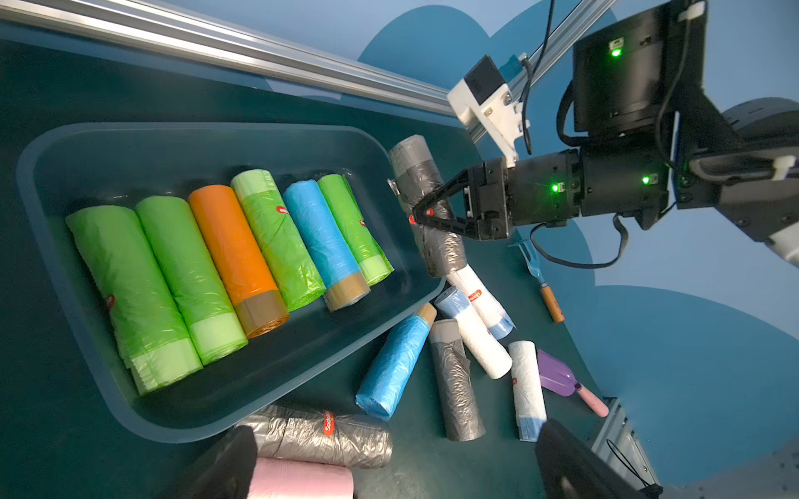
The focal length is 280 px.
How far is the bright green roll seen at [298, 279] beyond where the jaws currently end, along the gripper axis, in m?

It's 0.183 meters.

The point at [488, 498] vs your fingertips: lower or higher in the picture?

In the picture, the point at [488, 498] appears lower than the fingertips.

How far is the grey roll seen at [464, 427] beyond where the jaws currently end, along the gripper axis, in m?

It's 0.166 meters.

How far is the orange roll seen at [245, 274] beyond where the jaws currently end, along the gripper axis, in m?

It's 0.170 meters.

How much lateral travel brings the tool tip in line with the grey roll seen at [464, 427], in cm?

About 8.9 centimeters right, I think.

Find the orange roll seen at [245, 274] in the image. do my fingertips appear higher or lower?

The fingertips are lower in the image.

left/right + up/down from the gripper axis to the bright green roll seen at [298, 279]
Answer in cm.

Move the gripper 9.6 centimeters left and 4.9 centimeters down.

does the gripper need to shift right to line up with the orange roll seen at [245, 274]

No.

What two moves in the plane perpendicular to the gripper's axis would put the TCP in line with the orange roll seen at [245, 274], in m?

Aligning the claw with the orange roll seen at [245, 274] in the tool frame takes 0.140 meters left and 0.036 meters down.

